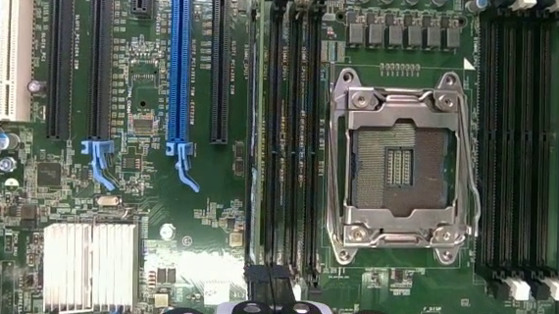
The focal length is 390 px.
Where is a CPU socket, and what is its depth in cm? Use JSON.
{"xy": [399, 168], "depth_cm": 20.5}
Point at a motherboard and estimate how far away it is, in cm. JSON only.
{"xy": [205, 87], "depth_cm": 20.3}
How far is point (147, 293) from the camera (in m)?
0.201
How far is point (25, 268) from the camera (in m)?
0.199
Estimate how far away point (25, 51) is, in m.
0.193
